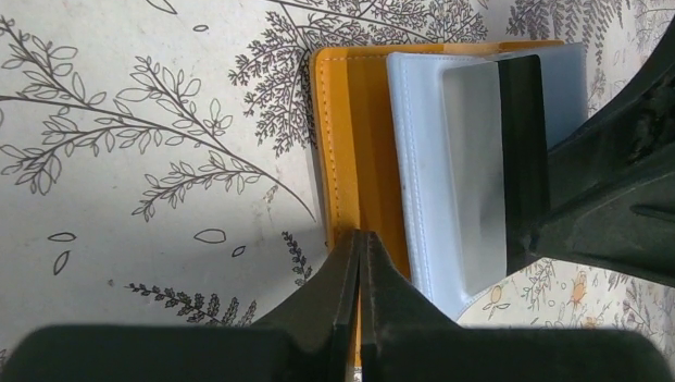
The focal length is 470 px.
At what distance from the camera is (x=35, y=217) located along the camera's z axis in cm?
10.1

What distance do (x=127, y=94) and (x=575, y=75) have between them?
0.622 ft

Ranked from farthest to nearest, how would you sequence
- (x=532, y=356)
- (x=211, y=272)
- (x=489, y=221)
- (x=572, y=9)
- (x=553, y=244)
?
1. (x=572, y=9)
2. (x=489, y=221)
3. (x=553, y=244)
4. (x=211, y=272)
5. (x=532, y=356)

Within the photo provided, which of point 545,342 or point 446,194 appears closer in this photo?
point 545,342

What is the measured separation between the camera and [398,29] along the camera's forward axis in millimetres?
164

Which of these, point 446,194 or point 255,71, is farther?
point 446,194

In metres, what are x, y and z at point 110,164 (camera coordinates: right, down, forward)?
(-0.052, -0.006, 0.110)

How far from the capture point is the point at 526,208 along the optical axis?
0.184 metres

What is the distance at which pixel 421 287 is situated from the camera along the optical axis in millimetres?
156

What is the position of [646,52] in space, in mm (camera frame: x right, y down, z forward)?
(224, -100, 320)

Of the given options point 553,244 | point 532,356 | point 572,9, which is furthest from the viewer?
point 572,9

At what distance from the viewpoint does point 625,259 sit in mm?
158

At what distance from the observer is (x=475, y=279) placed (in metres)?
0.176

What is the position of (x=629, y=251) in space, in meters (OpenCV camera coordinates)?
(0.102, 0.021, 0.157)

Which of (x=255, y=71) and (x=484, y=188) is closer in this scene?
(x=255, y=71)

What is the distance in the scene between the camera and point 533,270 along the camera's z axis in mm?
233

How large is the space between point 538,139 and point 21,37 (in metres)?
0.170

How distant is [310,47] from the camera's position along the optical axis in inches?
5.55

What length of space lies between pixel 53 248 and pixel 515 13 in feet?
0.662

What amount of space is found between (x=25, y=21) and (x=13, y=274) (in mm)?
52

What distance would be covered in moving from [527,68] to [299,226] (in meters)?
0.112

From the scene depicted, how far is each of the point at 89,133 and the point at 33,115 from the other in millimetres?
11

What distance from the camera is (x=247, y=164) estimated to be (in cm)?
13.1
